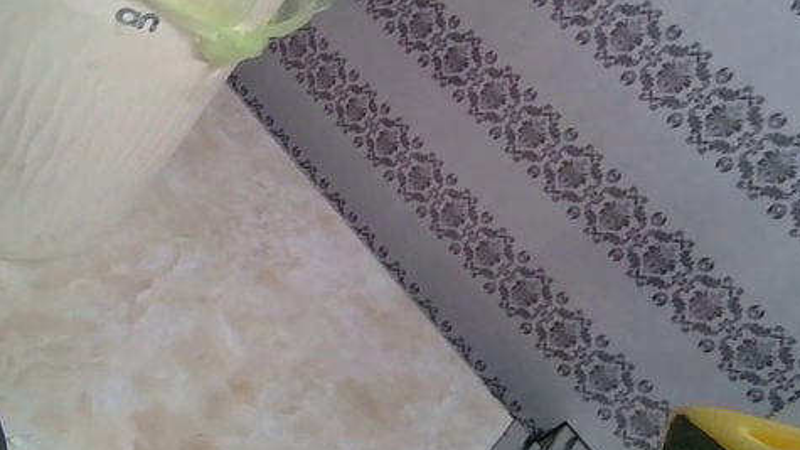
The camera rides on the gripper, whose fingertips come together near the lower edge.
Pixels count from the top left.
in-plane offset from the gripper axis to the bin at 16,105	Left 179 mm, then down 48 mm.
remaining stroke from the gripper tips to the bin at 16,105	288 mm.
